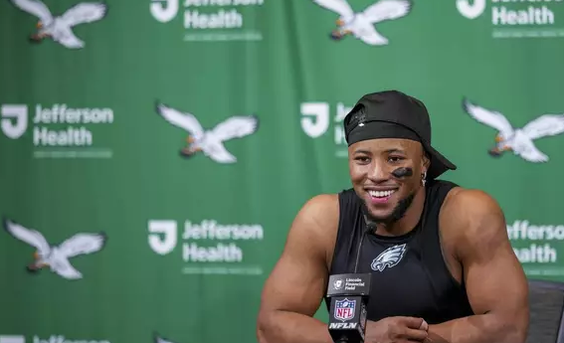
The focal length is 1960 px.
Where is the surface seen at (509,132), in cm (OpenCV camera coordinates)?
(94, -16, 810)

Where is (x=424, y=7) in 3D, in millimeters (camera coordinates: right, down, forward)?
(599, -691, 8251)

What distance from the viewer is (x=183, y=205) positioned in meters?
8.46

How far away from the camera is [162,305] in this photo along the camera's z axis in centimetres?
845

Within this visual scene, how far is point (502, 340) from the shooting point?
506 centimetres

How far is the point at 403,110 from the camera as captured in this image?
5.37 meters

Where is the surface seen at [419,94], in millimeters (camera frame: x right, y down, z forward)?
(576, -321, 8219)

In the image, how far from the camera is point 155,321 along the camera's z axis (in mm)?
8468

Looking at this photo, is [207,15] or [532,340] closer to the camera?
[532,340]

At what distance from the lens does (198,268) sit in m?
8.37

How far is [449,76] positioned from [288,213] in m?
0.89

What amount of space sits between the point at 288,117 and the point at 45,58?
1173 mm

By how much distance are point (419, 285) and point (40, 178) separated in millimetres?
3591

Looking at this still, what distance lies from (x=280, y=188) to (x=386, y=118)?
301cm

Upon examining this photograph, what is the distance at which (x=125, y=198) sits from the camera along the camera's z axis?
8540mm

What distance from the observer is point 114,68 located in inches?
339

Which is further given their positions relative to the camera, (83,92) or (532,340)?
(83,92)

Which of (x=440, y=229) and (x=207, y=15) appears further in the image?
(x=207, y=15)

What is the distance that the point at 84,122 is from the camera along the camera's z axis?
28.1ft

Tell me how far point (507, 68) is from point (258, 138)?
3.61ft

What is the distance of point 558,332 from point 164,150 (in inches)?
113
